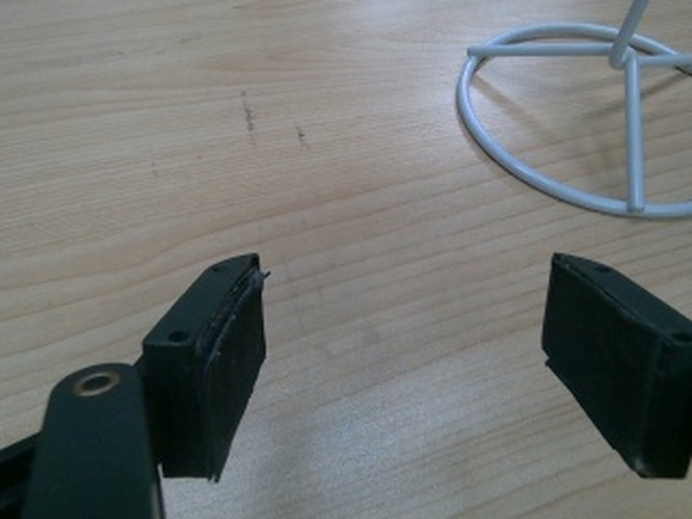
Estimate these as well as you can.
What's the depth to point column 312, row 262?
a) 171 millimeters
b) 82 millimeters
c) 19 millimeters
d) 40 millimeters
a

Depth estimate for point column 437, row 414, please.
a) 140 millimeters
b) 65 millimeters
a

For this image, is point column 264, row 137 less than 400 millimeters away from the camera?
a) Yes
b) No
a

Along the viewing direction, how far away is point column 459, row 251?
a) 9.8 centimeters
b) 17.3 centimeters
b

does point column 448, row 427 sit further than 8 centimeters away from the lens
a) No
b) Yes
b

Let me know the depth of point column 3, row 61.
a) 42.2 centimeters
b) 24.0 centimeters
b

